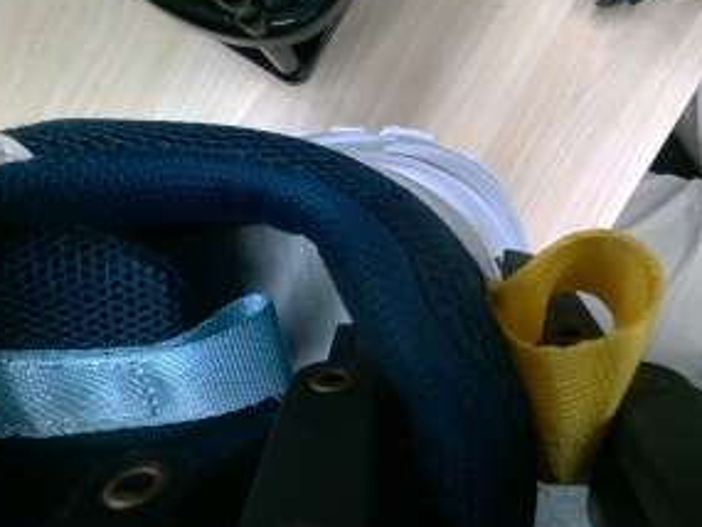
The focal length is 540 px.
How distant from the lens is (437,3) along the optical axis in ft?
1.161

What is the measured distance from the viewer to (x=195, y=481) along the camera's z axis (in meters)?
0.063

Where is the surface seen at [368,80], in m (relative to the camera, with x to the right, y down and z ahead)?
(0.013, -0.125, 0.363)

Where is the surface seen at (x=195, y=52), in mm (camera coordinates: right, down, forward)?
(-101, -139, 364)

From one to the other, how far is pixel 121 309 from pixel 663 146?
1.922ft

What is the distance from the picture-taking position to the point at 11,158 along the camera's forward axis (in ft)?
0.278

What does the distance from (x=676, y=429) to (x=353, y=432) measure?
4.0 cm

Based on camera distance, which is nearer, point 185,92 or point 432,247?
point 432,247

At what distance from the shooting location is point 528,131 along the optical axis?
0.364 metres

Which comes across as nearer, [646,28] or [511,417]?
[511,417]

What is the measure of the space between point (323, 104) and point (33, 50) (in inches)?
7.43

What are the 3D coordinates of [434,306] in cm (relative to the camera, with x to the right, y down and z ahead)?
(1.2, 0.6, 7.5)

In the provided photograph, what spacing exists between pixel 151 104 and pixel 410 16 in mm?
183

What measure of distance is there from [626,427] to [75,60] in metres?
0.400

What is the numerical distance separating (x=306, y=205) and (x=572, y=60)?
1.124 ft

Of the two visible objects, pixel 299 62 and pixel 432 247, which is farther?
pixel 299 62

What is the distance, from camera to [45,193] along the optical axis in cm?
8.4

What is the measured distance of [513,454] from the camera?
0.070m

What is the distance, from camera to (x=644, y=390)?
0.072 metres

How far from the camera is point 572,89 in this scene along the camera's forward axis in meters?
0.359

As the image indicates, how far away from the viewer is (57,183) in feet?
0.275
